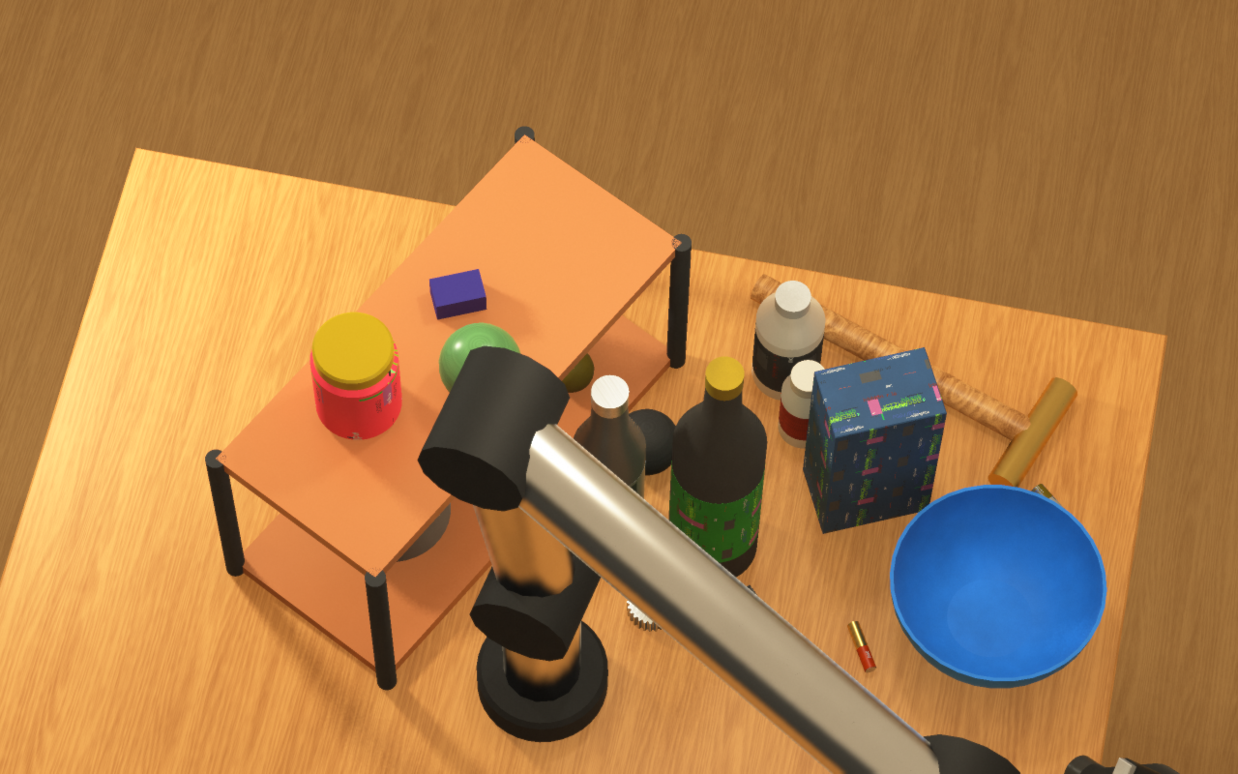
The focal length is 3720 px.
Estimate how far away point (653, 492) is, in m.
3.166
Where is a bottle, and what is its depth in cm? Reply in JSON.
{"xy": [785, 336], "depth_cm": 312.2}
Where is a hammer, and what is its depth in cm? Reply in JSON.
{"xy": [961, 395], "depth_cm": 318.5}
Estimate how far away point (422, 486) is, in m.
2.942
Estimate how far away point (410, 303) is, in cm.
302.0
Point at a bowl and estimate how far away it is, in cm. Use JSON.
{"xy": [997, 585], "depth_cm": 312.4}
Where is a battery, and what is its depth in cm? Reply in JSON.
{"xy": [862, 646], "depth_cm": 308.9}
